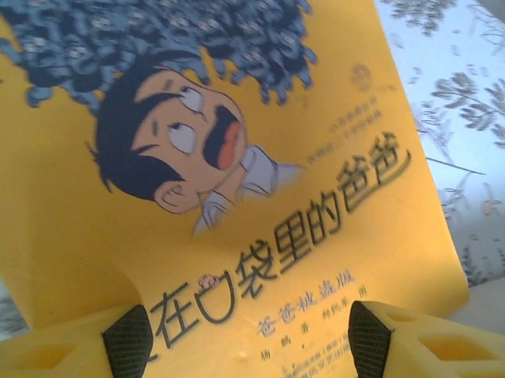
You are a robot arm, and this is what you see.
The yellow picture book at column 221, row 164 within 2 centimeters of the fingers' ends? No.
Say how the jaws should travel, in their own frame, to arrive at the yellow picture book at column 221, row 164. Left by 0.8 centimeters / up by 3.7 centimeters / forward by 2.5 centimeters.
